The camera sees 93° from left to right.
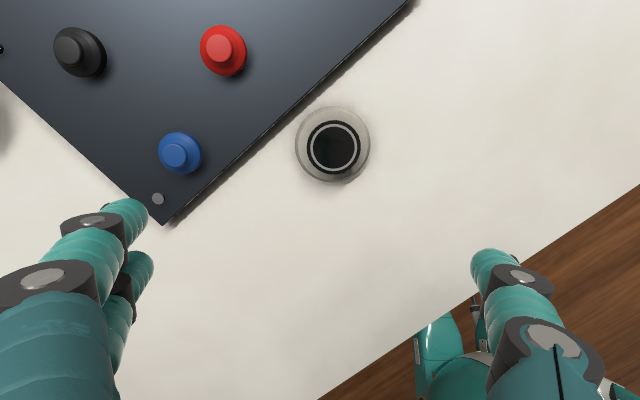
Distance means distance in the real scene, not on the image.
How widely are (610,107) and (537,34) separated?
144mm

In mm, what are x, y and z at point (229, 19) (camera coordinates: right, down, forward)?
(-103, -205, 344)

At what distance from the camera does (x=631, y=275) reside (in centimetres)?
139.6

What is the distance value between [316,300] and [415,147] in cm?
27.6

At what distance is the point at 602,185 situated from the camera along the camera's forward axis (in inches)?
16.95

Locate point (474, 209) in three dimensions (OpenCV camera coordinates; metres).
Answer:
(0.224, 0.014, 0.438)

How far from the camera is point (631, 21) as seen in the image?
368 millimetres

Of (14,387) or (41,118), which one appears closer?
(14,387)

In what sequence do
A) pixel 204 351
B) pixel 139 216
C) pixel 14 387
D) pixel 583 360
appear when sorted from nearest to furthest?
pixel 14 387 → pixel 583 360 → pixel 139 216 → pixel 204 351

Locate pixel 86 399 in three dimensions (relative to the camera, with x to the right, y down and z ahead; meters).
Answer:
(-0.033, 0.029, 0.043)

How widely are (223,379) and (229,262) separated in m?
0.229

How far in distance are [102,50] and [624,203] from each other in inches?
71.59

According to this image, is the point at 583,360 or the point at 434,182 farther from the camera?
the point at 434,182

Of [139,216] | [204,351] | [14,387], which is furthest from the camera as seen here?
[204,351]

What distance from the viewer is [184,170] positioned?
378 millimetres

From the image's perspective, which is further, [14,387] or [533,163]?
[533,163]

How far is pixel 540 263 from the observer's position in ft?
4.488

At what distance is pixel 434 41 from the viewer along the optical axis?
371mm

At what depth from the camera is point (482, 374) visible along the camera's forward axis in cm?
57.7

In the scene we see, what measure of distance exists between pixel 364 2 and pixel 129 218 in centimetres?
34.8

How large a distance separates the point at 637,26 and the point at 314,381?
68.1 centimetres

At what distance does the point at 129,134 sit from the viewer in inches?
14.95

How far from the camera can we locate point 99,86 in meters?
0.362
